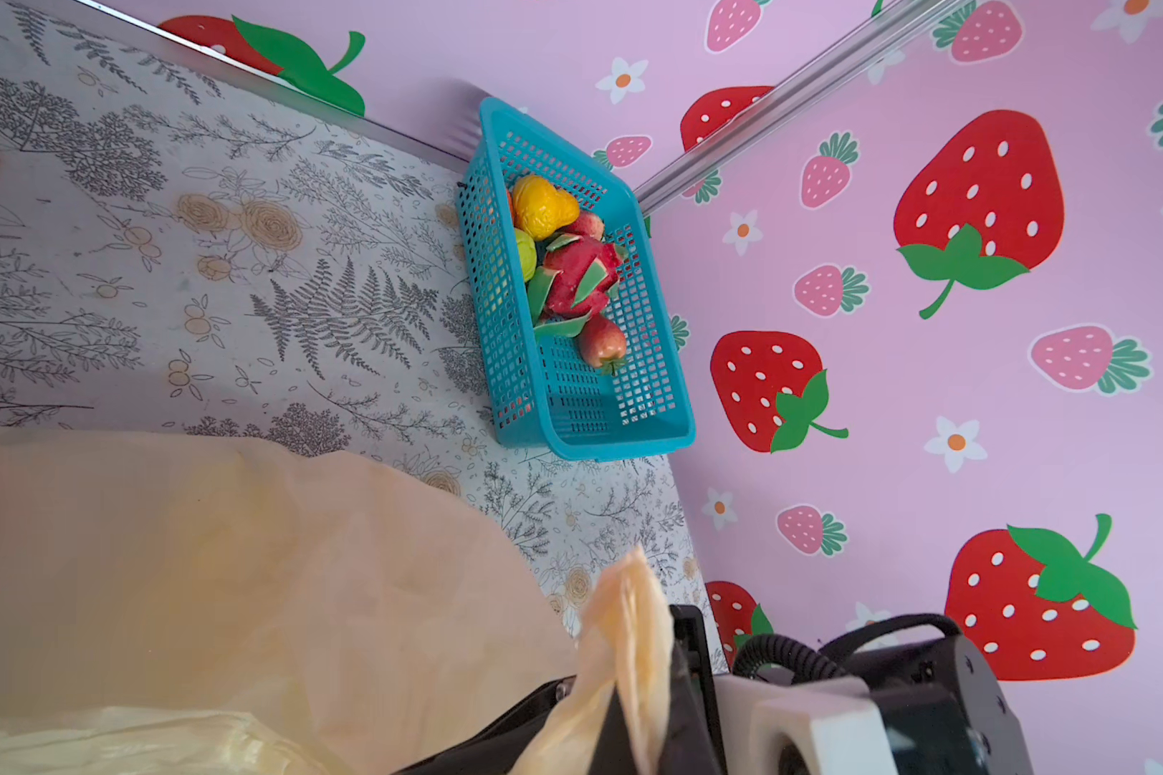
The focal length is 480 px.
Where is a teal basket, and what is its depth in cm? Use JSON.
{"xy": [623, 416], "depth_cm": 65.2}
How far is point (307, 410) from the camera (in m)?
0.36
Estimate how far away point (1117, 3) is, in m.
0.50
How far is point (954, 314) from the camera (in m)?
0.59
